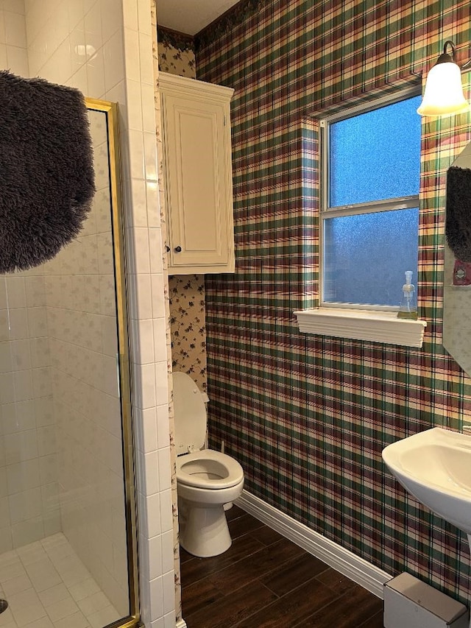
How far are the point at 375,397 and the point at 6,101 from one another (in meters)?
1.74

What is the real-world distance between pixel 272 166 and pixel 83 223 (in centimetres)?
122

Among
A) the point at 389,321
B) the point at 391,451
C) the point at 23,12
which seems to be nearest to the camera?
the point at 391,451

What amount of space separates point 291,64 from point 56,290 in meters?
1.55

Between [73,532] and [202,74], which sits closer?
[73,532]

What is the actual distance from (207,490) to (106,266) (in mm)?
1200

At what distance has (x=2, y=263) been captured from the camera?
4.74 feet

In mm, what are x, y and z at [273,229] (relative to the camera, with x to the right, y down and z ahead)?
(200, -447, 2516)

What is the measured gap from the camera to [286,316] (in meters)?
2.48

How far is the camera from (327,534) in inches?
92.1

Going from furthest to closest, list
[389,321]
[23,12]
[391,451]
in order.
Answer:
1. [23,12]
2. [389,321]
3. [391,451]

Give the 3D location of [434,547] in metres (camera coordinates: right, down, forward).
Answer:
(0.78, 0.91, 1.86)

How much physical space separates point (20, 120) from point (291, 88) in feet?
4.60

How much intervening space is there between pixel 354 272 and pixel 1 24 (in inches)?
80.4

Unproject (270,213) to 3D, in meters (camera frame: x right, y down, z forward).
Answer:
(0.19, -0.53, 2.52)

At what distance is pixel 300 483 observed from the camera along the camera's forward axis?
2.48 meters

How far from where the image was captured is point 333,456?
228 centimetres

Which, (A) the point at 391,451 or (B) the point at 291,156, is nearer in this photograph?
(A) the point at 391,451

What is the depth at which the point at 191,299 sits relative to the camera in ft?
9.79

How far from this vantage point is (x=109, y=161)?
5.26 feet

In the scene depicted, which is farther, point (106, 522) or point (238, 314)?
point (238, 314)

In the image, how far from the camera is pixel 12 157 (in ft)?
4.61

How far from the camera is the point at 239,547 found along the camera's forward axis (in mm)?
2471
